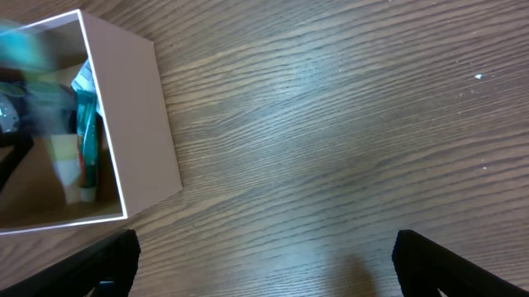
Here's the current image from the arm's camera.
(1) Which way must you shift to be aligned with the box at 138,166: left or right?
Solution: From what I can see, left.
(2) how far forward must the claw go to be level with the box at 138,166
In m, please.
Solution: 0.156m.
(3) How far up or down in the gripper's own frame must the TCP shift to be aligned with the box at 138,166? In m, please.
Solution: Shift 0.053m down.
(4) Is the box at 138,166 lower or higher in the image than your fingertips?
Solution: In the image, the box at 138,166 appears higher than the fingertips.
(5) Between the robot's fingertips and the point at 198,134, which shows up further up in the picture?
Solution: In the picture, the point at 198,134 appears further up.
